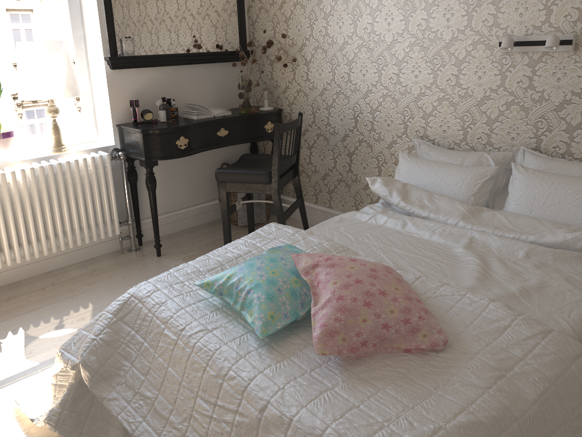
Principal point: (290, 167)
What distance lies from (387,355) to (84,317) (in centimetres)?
178

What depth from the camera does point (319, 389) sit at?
45.2 inches

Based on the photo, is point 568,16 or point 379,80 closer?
point 568,16

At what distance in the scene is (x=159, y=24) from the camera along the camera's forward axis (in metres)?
3.28

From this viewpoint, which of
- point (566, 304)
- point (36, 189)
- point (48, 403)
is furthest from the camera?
point (36, 189)

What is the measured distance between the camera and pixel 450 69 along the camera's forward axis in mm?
2607

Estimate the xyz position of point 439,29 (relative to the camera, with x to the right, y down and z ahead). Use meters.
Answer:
(0.77, -0.72, 2.61)

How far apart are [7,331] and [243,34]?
2.43 metres

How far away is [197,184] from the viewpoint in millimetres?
3667

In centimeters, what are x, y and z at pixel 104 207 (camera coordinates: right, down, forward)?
(-114, 24, 306)

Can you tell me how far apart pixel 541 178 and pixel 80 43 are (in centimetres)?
276

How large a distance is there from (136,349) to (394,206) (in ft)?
4.45

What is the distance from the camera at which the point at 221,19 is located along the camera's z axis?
11.8 feet

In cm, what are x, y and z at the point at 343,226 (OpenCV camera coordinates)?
(23, 26, 222)

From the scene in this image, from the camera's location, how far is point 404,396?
111cm

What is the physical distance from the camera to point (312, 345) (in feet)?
4.32

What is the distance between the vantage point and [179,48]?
11.2 ft

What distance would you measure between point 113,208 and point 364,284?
219cm

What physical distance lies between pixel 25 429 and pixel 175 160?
2012mm

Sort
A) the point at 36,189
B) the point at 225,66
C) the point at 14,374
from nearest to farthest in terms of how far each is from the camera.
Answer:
1. the point at 14,374
2. the point at 36,189
3. the point at 225,66

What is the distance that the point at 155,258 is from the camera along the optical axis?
10.3 feet

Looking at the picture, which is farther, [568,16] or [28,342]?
[28,342]

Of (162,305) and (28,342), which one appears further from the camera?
(28,342)
